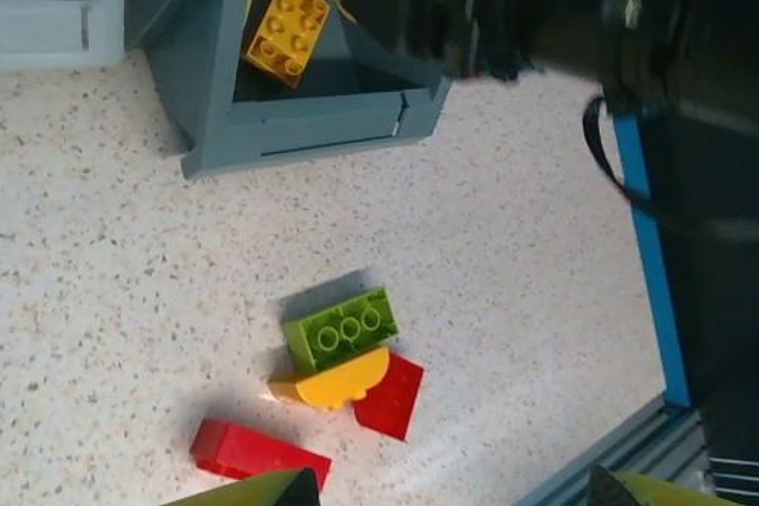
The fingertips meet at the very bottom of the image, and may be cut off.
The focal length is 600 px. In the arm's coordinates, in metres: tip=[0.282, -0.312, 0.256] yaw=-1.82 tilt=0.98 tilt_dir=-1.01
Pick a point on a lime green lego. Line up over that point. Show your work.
Lime green lego: pixel (339, 333)
Going straight down, the gripper lands at: (68, 426)
Offset right in the picture ≈ 0.126 m
Offset up in the picture ≈ 0.049 m
Picture right, in the arm's axes = (cos(yaw), sin(yaw)) = (cos(-1.82), sin(-1.82)) = (-0.247, -0.969)
Picture up, in the arm's axes = (-sin(yaw), cos(yaw)) = (0.969, -0.247)
Move = offset right × picture right + offset up × picture up = 0.126 × (-0.247, -0.969) + 0.049 × (0.969, -0.247) = (0.016, -0.134) m
New position = tip + move = (0.282, -0.312) + (0.016, -0.134) = (0.298, -0.446) m
Length of the move = √(0.016² + (-0.134)²) = 0.135 m
Lined up before moving (within 0.02 m)? 0.135 ≥ 0.02, so no
